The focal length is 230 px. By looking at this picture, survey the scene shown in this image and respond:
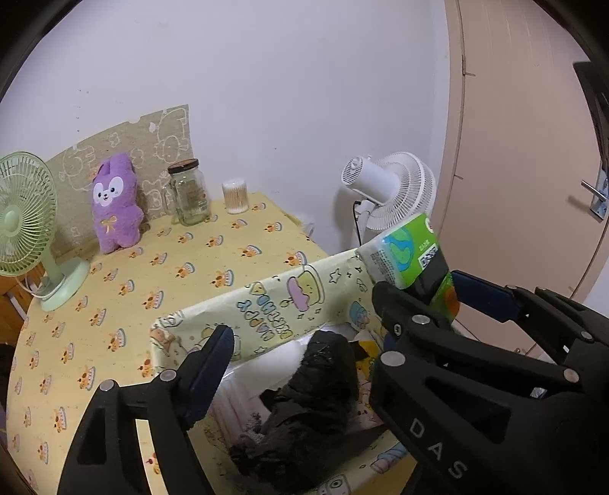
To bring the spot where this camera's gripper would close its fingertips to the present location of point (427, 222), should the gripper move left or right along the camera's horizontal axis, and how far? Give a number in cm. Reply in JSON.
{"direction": "right", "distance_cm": 7.3}

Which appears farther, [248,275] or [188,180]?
[188,180]

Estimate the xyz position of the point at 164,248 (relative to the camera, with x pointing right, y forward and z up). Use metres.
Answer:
(-0.286, 0.406, 0.035)

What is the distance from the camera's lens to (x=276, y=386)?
0.17 metres

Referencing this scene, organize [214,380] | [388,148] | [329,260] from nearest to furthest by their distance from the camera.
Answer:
1. [214,380]
2. [329,260]
3. [388,148]

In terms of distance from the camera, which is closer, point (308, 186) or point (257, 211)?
point (257, 211)

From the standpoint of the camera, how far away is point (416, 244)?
11.7 cm

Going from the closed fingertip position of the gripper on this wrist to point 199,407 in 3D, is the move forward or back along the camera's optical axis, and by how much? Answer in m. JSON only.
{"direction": "back", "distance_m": 0.066}

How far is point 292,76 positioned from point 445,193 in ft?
2.84

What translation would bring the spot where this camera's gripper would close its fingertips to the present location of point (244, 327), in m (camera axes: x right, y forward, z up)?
(-0.052, 0.054, -0.016)

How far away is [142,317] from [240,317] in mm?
206

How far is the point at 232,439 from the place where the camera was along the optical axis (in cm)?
13.5

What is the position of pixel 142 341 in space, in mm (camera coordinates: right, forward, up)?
(-212, 237, -97)

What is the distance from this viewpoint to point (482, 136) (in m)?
0.66

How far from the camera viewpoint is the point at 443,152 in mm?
870

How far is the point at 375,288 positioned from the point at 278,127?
1.971ft

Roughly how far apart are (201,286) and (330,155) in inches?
22.71

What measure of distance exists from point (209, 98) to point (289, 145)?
0.868 ft

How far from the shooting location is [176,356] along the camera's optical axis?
0.480 ft

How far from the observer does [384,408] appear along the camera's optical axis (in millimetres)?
57

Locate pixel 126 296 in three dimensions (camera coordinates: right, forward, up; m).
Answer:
(-0.296, 0.297, -0.049)

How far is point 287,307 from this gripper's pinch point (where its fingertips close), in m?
0.07

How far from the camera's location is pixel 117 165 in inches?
14.38

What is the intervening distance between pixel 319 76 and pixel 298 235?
1.646ft

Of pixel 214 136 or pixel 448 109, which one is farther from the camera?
pixel 448 109

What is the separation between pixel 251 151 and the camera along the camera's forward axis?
0.57 m

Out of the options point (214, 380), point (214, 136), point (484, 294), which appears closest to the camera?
point (214, 380)
